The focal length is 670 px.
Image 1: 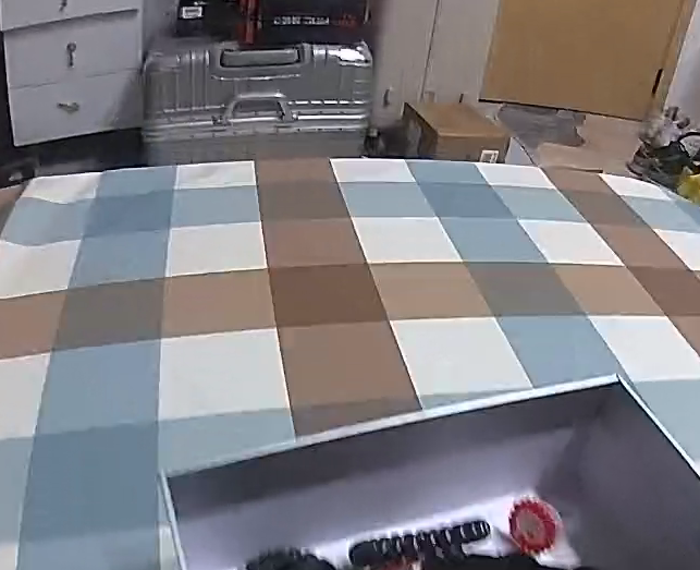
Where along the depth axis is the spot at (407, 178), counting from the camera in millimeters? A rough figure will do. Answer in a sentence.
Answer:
Its depth is about 553 mm.
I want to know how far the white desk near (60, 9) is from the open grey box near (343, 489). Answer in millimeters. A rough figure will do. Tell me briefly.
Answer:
Close to 1502 mm.
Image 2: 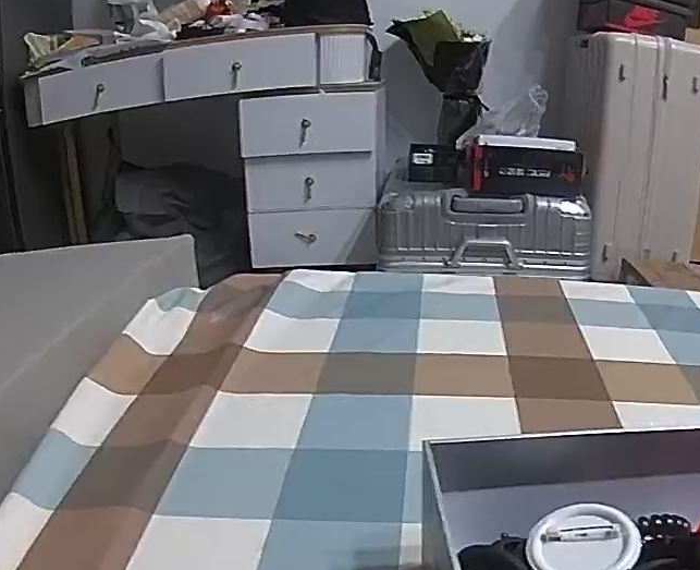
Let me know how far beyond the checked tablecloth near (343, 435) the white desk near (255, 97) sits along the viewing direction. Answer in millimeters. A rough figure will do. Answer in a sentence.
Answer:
The white desk near (255, 97) sits 1273 mm further back.
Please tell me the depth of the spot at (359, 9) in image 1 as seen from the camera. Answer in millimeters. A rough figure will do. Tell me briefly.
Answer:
Maybe 1310 mm.
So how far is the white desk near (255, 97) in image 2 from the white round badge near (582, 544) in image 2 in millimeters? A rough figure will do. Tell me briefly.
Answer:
Close to 1576 mm.
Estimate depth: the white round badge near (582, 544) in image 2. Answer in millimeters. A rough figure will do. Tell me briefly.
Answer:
Roughly 217 mm from the viewpoint.
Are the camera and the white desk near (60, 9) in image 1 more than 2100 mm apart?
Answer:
No.
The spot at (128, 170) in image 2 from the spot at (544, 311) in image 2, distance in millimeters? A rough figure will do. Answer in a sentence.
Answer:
That's roughly 1707 mm.
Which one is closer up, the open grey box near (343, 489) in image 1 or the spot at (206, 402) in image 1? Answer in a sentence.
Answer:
It's the open grey box near (343, 489) in image 1.
